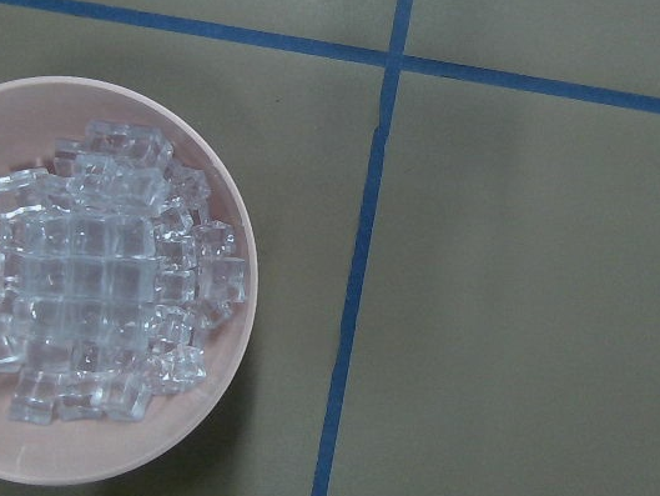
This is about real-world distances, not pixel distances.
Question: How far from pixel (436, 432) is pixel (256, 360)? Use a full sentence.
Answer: The actual distance between pixel (256, 360) and pixel (436, 432) is close to 12.7 cm.

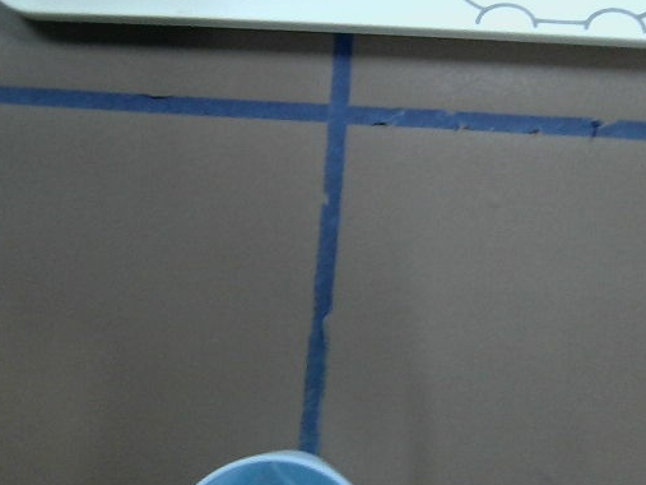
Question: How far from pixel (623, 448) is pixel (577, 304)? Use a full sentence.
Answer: The actual distance between pixel (577, 304) and pixel (623, 448) is close to 6.6 cm.

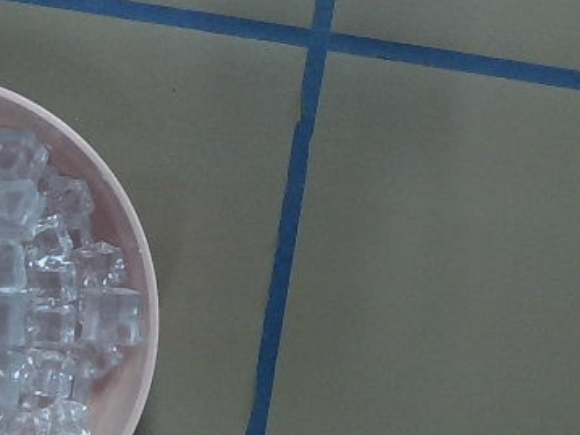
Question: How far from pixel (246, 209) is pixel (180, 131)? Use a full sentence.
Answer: The actual distance between pixel (180, 131) and pixel (246, 209) is close to 5.4 cm.

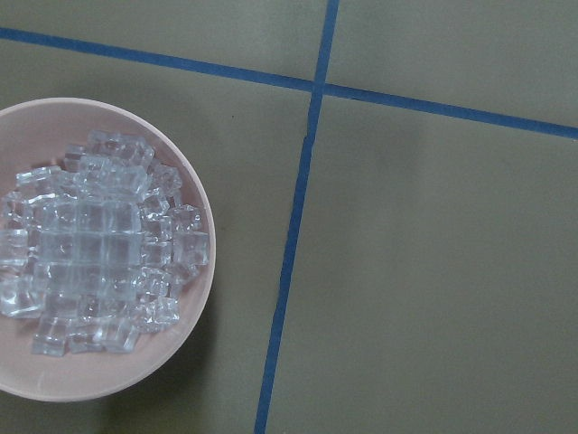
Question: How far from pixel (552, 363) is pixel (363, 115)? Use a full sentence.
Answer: The actual distance between pixel (363, 115) and pixel (552, 363) is close to 28.7 cm.

